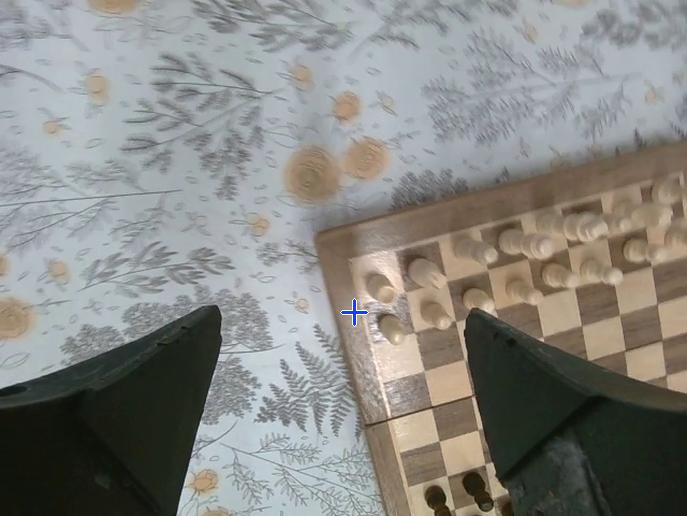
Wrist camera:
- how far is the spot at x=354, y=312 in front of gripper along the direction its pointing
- 8.0 centimeters
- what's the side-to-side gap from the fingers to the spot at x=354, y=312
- Right: 0.8 centimeters
